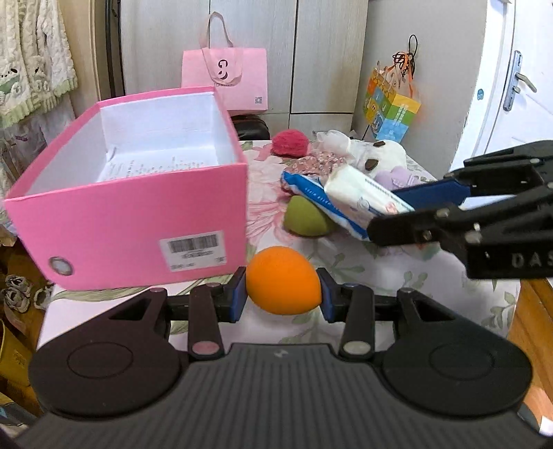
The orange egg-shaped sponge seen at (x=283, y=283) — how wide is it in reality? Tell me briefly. It measures about 3.8 cm.
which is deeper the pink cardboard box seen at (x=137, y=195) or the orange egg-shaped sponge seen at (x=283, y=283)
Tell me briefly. The pink cardboard box sits farther back.
